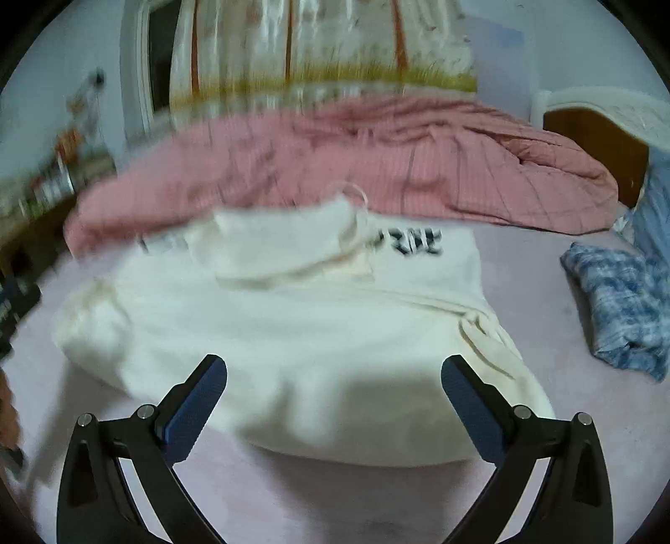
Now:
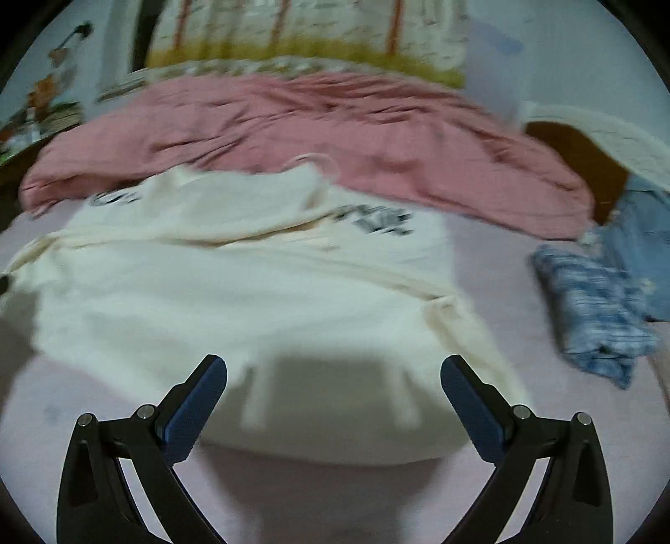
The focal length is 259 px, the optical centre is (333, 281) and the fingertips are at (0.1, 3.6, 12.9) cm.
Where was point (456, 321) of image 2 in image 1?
[481, 335]
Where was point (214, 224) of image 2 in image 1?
[260, 264]
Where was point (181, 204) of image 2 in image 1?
[227, 247]
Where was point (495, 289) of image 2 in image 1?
[524, 298]
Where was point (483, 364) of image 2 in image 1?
[507, 373]
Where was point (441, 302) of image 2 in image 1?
[466, 319]
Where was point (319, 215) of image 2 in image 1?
[355, 246]
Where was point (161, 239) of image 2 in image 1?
[212, 282]
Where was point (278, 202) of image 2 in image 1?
[317, 238]
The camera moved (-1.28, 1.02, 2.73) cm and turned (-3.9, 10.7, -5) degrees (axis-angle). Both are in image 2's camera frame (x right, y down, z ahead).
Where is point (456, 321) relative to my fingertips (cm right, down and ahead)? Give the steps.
In image 1: (481, 335)
Lens distortion: too large to triangulate
Estimated depth ~ 22.1 cm
Right of the camera ~ 11.5 cm
Down from the camera ~ 3.7 cm
From the fingertips = (right, down, depth) - fingertips = (11.5, 3.7, 22.1) - (0.1, 3.6, 12.9) = (11.4, 0.1, 9.2) cm
Between the fingers? no
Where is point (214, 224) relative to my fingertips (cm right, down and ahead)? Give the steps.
In image 1: (260, 264)
Lens distortion: too large to triangulate
Estimated depth ~ 23.2 cm
Right of the camera ~ -11.8 cm
Down from the camera ~ -5.6 cm
From the fingertips = (right, down, depth) - fingertips = (-11.8, -5.6, 23.2) - (0.1, 3.6, 12.9) = (-11.9, -9.2, 10.3) cm
Between the fingers? no
